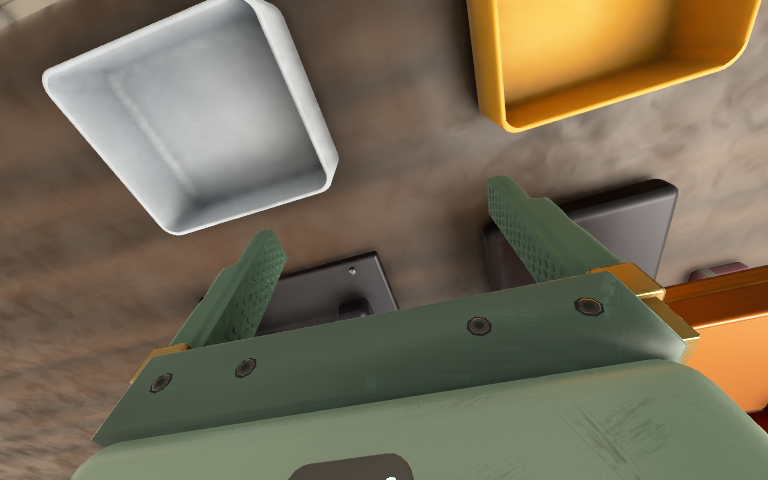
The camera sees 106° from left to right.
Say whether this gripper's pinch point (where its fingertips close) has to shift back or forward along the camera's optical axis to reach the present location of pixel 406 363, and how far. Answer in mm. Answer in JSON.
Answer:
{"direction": "back", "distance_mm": 97}

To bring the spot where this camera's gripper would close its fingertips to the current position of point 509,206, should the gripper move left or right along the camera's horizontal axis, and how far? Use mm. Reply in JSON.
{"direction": "right", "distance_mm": 53}

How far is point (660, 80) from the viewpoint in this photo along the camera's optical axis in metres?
0.155

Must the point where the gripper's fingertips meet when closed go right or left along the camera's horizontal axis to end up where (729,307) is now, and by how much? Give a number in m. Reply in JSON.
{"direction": "right", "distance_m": 0.151}

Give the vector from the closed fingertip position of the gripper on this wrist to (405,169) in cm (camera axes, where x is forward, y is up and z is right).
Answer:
(6.7, 4.3, 1.8)

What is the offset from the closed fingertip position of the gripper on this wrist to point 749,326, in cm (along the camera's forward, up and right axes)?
(-0.8, -5.3, 18.3)

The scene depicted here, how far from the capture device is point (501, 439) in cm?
4.1

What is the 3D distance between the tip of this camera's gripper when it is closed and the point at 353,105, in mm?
92

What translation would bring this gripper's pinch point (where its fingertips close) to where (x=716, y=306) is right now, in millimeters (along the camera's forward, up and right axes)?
(-25, -39, 148)

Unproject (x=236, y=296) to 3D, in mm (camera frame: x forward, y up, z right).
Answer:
(113, -22, -57)

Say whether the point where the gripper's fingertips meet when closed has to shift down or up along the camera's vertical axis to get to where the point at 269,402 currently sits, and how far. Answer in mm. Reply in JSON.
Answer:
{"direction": "down", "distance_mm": 41}

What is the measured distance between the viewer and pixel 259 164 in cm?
21.2

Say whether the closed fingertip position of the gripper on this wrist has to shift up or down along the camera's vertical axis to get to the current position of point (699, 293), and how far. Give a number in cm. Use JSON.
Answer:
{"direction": "down", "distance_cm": 3.5}

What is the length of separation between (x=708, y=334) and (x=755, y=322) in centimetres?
2.0

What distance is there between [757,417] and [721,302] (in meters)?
0.147

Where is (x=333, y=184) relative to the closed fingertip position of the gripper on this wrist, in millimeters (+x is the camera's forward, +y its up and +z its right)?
(72, 33, -37)

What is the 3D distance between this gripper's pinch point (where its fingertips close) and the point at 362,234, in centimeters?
9.9

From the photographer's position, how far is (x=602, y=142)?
0.212 meters

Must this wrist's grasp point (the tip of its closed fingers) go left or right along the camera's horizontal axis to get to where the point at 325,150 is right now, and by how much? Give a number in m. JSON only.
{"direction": "left", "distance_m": 0.033}
